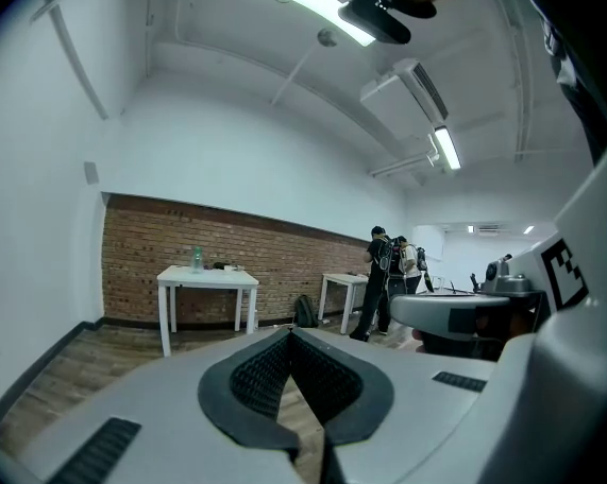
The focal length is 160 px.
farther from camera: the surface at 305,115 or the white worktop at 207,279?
The surface at 305,115, by depth.
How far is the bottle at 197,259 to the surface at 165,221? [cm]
My estimate is 67.7 cm.
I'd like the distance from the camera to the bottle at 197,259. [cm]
Around 119.9 cm.
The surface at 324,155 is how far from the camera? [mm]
I'd estimate 2375 mm.
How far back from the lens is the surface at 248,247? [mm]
It's 1872 mm away.
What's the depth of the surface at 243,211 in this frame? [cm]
It's roughly 170.5 cm from the lens.
